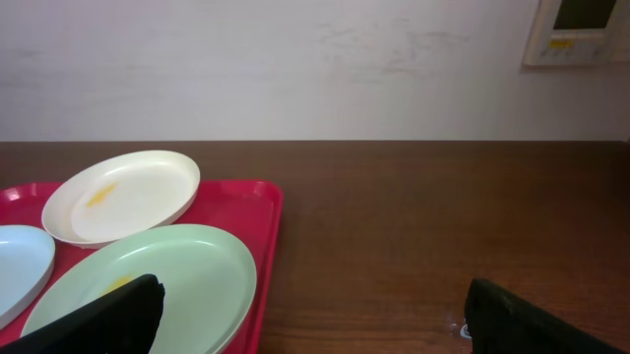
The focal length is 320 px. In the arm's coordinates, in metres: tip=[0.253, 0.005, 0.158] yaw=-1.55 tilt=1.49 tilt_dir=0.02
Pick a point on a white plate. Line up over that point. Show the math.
White plate: pixel (130, 195)
Where the gripper would land: below the picture
Offset right in the picture ≈ -0.258 m
Offset up in the picture ≈ 0.303 m
Picture right, in the arm's axes = (cos(yaw), sin(yaw)) = (cos(-1.55), sin(-1.55)) = (0.021, -1.000)
Picture up, in the arm's axes = (-sin(yaw), cos(yaw)) = (1.000, 0.021)
Move = offset right * picture right + offset up * picture up = -0.258 * (0.021, -1.000) + 0.303 * (1.000, 0.021) = (0.298, 0.264) m
New position = tip + move = (0.253, 0.005) + (0.298, 0.264) = (0.551, 0.269) m
Distance to move = sqrt(0.298^2 + 0.264^2) = 0.398 m
Lined up before the move (within 0.02 m)? 0.398 >= 0.02, so no
